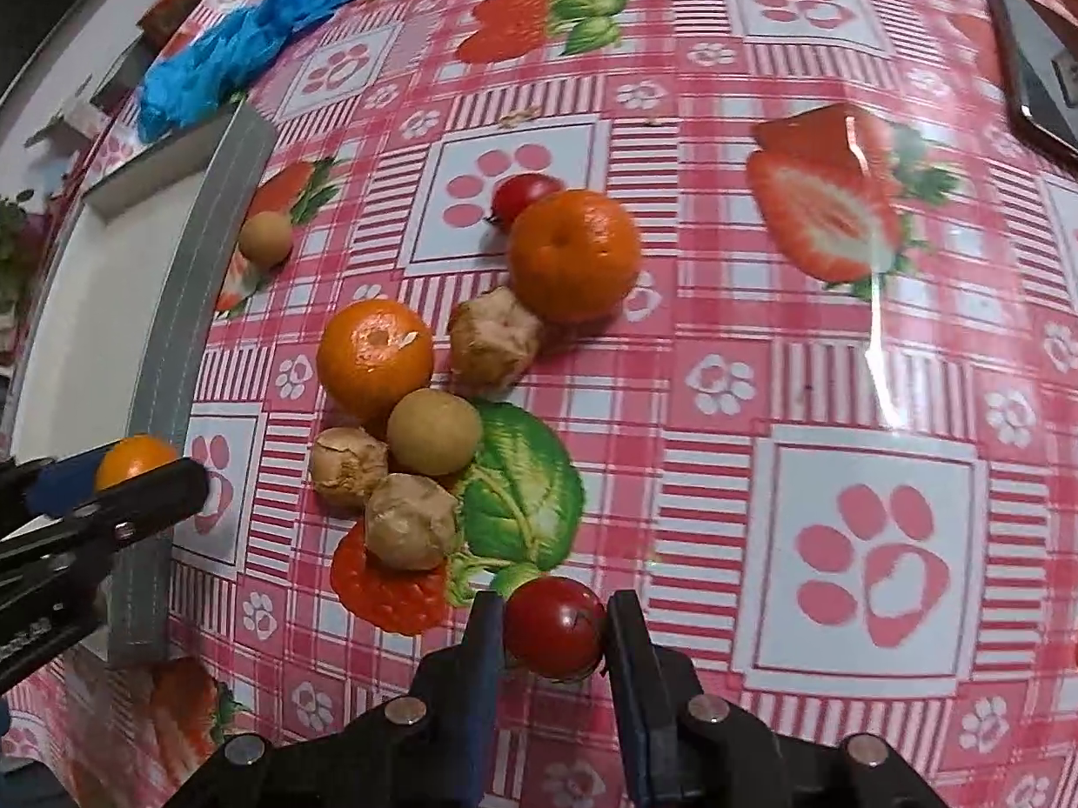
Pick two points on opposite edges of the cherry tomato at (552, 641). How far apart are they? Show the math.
Physical size ~ 2.3 cm
Endpoints: (549, 677), (558, 577)
Apparent size = sqrt((558 - 549)**2 + (677 - 577)**2) = 100 px
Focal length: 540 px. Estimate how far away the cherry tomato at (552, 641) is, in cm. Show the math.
Distance = focal length * physical size / apparent size = 540 * 2.3 / 100 = 12.4 cm
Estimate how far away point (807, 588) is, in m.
0.13
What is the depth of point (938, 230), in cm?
13.4
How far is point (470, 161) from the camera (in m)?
0.19
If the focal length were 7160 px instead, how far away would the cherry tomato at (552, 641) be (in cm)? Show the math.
Distance = focal length * physical size / apparent size = 7160 * 2.3 / 100 = 164.7 cm
